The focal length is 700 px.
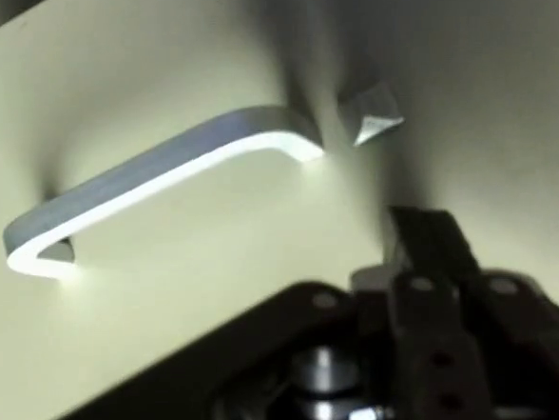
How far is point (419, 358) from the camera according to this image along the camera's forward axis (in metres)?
0.10

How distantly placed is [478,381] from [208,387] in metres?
0.04

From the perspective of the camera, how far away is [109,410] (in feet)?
0.30

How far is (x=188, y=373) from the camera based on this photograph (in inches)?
3.95

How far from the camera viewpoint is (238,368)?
101 millimetres

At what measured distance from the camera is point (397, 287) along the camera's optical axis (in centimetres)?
12.7

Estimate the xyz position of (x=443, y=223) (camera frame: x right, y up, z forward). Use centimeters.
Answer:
(3.7, -0.3, 15.7)

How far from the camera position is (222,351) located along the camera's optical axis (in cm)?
10.5

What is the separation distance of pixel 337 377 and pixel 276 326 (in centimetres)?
1.9

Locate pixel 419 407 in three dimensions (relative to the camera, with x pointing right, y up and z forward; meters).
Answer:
(0.017, -0.025, 0.088)

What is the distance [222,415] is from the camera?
0.10m

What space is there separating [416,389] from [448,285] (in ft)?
0.14

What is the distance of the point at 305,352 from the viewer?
0.367ft
